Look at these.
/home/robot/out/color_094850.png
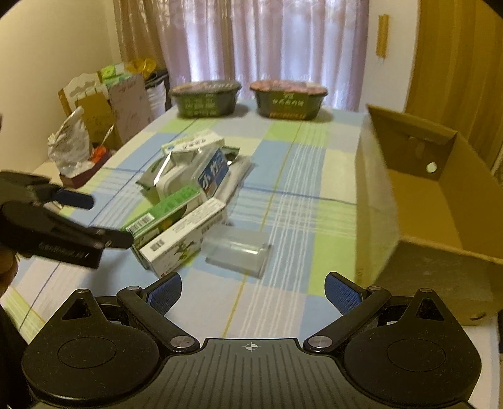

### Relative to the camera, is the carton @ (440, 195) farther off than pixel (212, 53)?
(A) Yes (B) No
(B) No

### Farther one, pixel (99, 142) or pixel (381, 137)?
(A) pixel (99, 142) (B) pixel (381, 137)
(A) pixel (99, 142)

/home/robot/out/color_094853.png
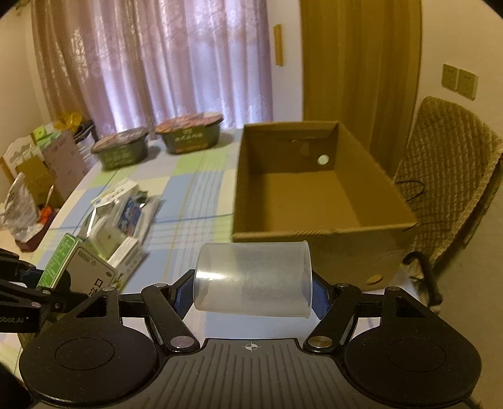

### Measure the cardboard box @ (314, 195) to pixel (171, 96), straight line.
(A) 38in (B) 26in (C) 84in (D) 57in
(D) 57in

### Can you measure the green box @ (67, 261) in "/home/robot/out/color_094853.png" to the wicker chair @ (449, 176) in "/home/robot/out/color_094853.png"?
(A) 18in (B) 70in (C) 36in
(C) 36in

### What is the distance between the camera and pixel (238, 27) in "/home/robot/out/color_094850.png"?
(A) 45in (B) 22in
(A) 45in

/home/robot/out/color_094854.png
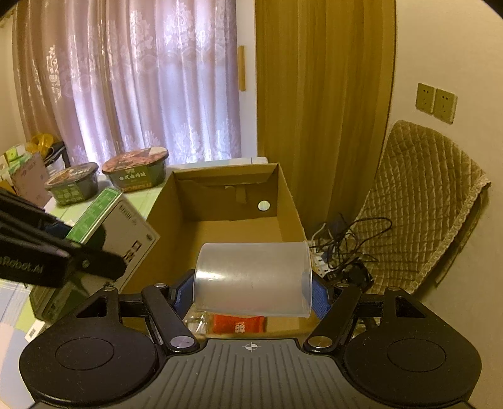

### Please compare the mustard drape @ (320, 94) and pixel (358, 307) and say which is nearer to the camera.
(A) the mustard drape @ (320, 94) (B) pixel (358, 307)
(B) pixel (358, 307)

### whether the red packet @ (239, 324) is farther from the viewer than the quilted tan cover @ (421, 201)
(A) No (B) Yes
(A) No

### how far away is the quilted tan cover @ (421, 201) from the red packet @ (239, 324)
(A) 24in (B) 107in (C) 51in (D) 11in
(A) 24in

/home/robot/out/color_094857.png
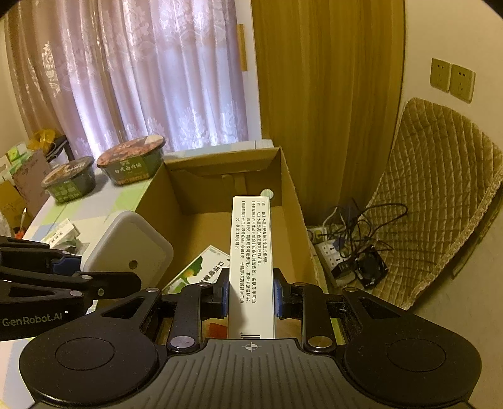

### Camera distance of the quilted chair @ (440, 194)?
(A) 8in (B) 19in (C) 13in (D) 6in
(B) 19in

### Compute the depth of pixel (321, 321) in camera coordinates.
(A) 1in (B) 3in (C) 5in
(B) 3in

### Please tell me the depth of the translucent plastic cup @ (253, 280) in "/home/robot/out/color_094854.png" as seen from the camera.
5in

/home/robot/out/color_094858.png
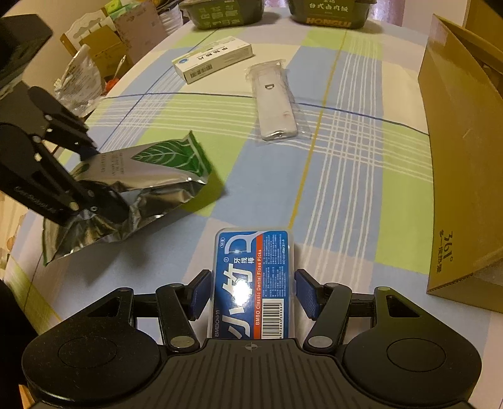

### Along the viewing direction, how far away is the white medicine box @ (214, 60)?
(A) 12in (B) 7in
(A) 12in

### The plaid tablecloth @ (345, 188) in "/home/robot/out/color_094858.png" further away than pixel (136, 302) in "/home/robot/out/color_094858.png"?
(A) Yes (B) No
(A) Yes

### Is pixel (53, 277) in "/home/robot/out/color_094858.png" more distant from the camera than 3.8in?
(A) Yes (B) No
(A) Yes

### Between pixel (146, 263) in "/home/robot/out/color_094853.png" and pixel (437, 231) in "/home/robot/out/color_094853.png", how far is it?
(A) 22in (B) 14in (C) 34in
(C) 34in

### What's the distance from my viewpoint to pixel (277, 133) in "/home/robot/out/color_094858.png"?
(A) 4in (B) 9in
(B) 9in

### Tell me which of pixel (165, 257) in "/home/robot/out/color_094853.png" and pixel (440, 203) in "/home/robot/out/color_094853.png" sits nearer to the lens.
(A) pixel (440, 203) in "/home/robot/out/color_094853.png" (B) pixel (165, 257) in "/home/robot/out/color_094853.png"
(B) pixel (165, 257) in "/home/robot/out/color_094853.png"

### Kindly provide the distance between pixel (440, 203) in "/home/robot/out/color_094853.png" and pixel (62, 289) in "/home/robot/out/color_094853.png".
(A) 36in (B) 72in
(A) 36in

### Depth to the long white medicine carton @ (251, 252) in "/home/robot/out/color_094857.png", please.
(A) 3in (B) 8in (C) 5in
(C) 5in

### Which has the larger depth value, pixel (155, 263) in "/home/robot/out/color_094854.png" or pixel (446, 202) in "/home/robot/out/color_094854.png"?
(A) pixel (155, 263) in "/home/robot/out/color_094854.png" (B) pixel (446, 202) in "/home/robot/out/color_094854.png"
(B) pixel (446, 202) in "/home/robot/out/color_094854.png"

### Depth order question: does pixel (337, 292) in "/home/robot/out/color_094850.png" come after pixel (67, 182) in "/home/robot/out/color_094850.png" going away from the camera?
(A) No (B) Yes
(A) No

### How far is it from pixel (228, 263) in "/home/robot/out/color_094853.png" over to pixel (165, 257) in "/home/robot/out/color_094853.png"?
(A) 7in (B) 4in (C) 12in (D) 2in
(C) 12in

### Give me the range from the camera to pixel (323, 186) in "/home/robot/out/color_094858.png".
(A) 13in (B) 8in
(B) 8in

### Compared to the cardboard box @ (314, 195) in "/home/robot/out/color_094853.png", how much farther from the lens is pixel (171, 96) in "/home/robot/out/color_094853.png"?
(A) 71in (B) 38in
(B) 38in

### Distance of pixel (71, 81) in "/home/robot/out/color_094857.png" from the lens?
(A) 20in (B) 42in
(B) 42in

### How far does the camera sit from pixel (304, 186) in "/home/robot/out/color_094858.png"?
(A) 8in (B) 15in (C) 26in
(A) 8in

